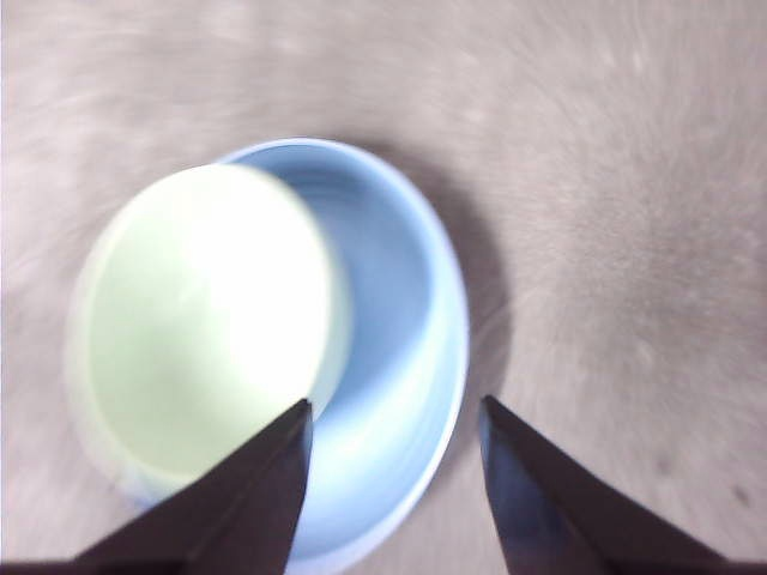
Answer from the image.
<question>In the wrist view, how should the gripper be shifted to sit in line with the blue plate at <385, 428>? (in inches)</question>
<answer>left 0.2; down 2.8</answer>
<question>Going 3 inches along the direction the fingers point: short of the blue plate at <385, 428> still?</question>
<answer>Yes.</answer>
